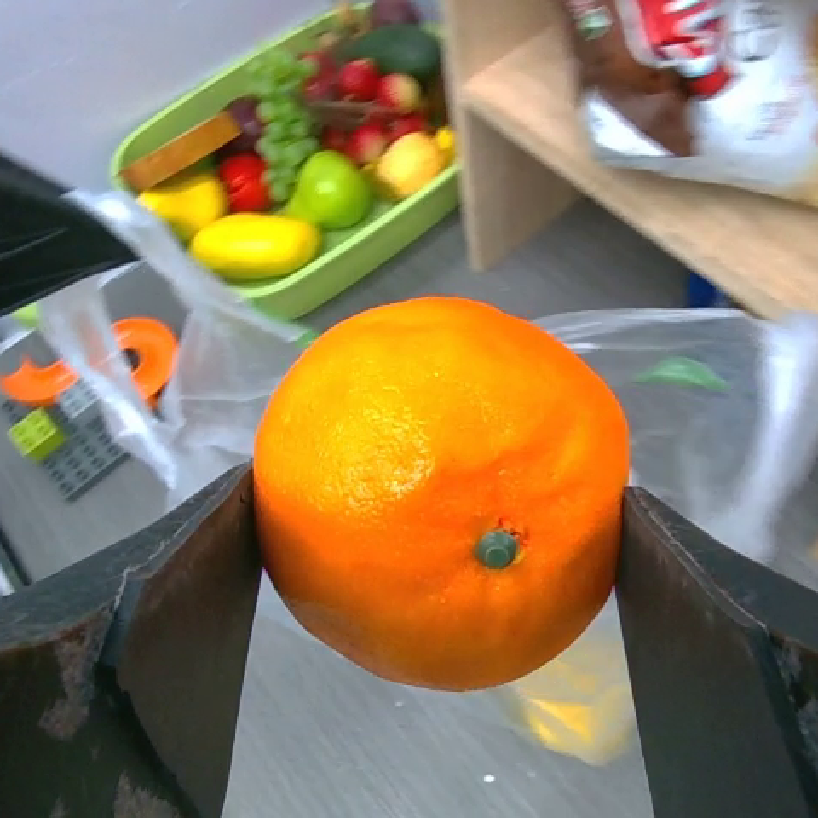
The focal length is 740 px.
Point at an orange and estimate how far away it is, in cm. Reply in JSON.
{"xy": [440, 450], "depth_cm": 11.4}
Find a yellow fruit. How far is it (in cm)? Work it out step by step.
Position in the image: (184, 200)
Edge pixels: (171, 180), (204, 225)
Span in pixels = sqrt((204 - 171)**2 + (225 - 180)**2) = 56 px
True span ~ 5.0 cm
Depth = focal length * true span / span in pixels = 740 * 5.0 / 56 = 66.1 cm
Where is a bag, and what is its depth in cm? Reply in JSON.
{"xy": [796, 101], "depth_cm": 36.3}
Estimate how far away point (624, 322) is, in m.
0.391
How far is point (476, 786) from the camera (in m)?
0.504
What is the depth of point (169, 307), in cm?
71.8
